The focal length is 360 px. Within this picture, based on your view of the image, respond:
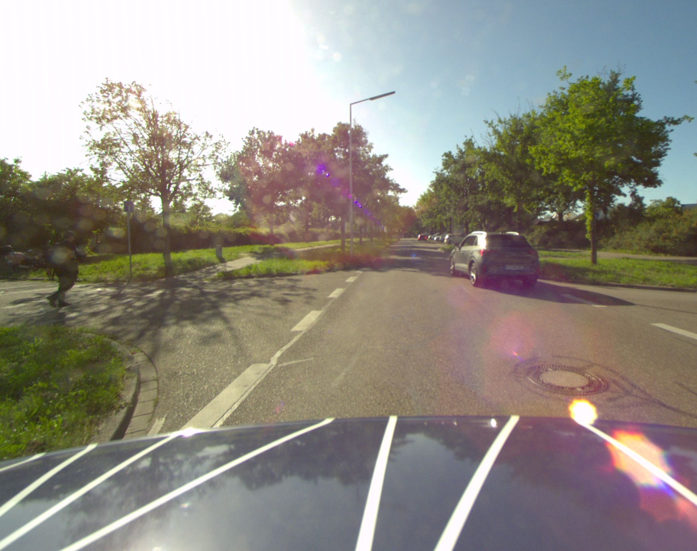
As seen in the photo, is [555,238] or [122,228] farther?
[555,238]

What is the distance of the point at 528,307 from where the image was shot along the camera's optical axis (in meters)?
7.59

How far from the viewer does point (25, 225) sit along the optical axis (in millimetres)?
23958

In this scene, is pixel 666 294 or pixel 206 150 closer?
pixel 666 294

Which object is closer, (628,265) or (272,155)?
(628,265)

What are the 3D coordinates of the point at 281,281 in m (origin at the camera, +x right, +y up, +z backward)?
(-2.32, -0.15, -13.70)

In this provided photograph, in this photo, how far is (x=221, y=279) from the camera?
14380 millimetres

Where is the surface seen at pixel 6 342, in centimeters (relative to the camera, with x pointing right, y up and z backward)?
(-529, -99, -658)

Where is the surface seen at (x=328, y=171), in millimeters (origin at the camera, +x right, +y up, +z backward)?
(-1258, 7350, -25031)

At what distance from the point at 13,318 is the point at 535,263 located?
11840mm

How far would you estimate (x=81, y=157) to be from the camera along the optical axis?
1645cm

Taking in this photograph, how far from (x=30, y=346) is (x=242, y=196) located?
25593mm

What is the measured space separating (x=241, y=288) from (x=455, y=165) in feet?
109

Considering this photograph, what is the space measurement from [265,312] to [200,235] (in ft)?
99.3

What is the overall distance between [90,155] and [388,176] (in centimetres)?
2497

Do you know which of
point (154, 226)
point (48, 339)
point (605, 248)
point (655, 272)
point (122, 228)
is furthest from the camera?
point (154, 226)

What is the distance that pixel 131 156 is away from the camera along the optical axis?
1919 centimetres

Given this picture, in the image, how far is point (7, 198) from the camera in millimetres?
24270

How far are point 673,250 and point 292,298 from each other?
2152 centimetres

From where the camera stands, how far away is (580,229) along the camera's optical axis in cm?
2865

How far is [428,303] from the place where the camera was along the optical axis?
27.4ft

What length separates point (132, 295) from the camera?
38.8ft

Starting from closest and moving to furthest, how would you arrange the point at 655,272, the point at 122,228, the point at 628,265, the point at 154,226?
the point at 655,272 < the point at 628,265 < the point at 122,228 < the point at 154,226
